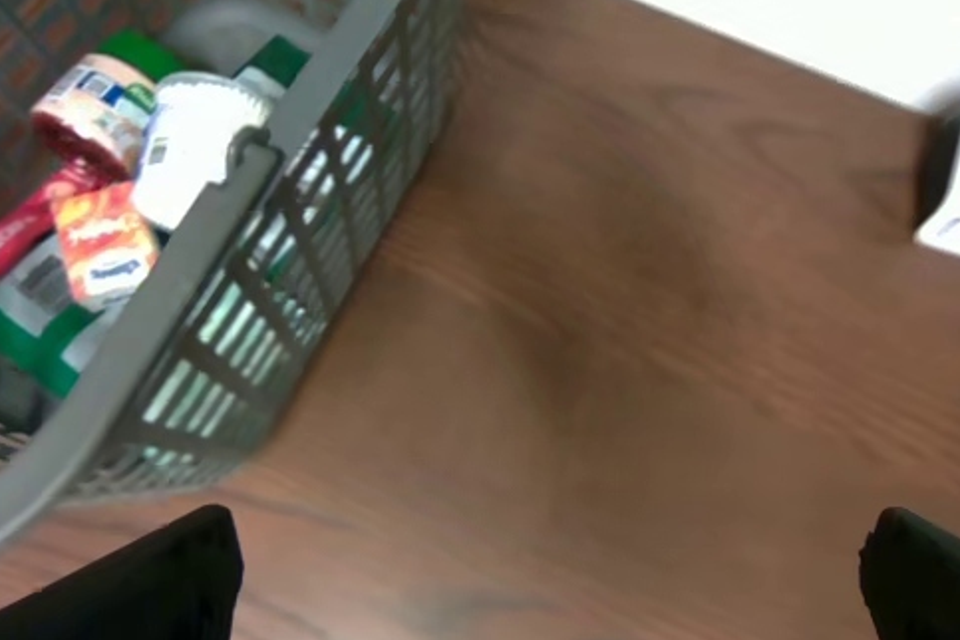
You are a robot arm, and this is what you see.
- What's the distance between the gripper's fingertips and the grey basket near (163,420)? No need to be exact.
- Around 0.21 meters.
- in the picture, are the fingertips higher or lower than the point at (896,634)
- Higher.
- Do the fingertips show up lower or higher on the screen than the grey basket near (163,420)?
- Lower.
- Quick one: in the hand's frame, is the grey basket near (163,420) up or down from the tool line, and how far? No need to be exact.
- Down by 0.07 meters.
